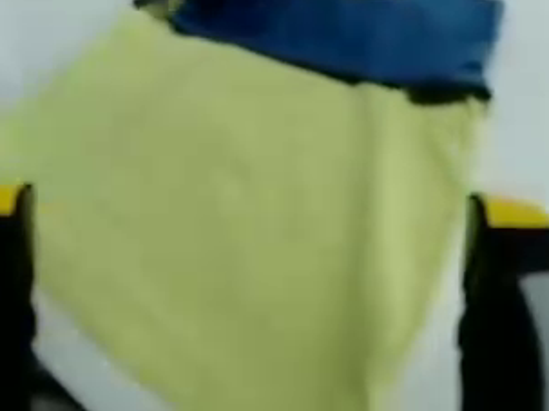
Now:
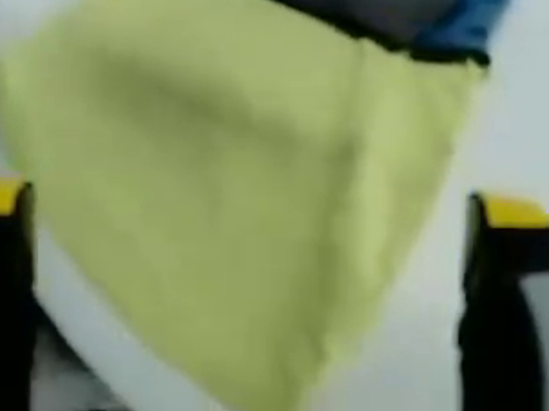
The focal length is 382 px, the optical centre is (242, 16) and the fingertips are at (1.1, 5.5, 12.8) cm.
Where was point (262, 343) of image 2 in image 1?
[300, 398]
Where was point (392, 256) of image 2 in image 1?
[421, 299]
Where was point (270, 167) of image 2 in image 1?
[284, 223]
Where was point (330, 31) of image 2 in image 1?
[326, 82]
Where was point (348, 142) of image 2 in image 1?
[361, 191]
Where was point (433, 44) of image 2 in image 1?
[432, 84]
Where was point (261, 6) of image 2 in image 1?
[253, 62]
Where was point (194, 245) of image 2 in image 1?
[213, 308]
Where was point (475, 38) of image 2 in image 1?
[471, 73]
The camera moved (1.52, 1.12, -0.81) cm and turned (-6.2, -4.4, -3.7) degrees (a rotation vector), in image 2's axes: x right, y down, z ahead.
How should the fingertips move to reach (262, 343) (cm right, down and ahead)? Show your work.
Match in image 1: (300, 398)
Lens distortion: too large to triangulate
Depth ~ 12.3 cm
Right of the camera ~ 0.9 cm
Down from the camera ~ 14.6 cm
Offset = (right, down, depth) - fingertips = (0.9, 14.6, 12.3) - (1.1, 5.5, 12.8) = (-0.2, 9.1, -0.5) cm
Would the fingertips close on that exact spot? no
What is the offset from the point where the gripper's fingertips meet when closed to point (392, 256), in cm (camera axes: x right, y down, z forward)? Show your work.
Match in image 1: (421, 299)
Lens distortion: too large to triangulate
Depth ~ 14.7 cm
Right of the camera ~ 7.2 cm
Down from the camera ~ 11.6 cm
Offset = (right, down, depth) - fingertips = (7.2, 11.6, 14.7) - (1.1, 5.5, 12.8) = (6.1, 6.1, 1.9) cm
Would the fingertips close on that exact spot? no
